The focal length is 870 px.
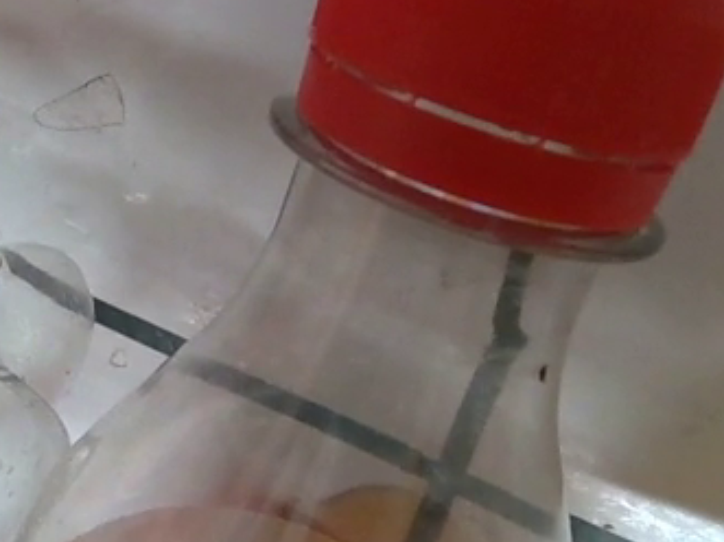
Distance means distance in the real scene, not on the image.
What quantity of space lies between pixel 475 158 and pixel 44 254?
77 mm

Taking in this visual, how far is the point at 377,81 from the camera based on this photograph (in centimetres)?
7.7

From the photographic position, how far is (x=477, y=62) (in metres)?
0.074

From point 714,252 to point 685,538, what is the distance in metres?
0.036

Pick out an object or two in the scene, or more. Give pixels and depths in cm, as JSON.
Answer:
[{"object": "red-capped bottle", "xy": [423, 429], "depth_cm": 9.4}]

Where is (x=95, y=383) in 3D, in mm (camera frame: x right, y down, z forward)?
(-42, 18, 131)

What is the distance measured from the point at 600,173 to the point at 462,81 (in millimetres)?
15

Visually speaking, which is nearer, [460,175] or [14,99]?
[460,175]

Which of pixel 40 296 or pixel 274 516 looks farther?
pixel 40 296

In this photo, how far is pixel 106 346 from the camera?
0.128 meters

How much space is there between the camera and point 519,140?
0.076m

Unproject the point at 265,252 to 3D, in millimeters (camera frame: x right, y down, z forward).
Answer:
(-12, -2, 110)

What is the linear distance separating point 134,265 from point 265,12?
4.1cm

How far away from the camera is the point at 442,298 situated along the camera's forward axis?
0.093m

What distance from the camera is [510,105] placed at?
0.074 meters

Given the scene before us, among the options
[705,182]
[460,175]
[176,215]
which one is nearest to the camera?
[460,175]

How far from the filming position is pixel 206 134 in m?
0.113

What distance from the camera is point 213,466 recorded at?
0.084 m
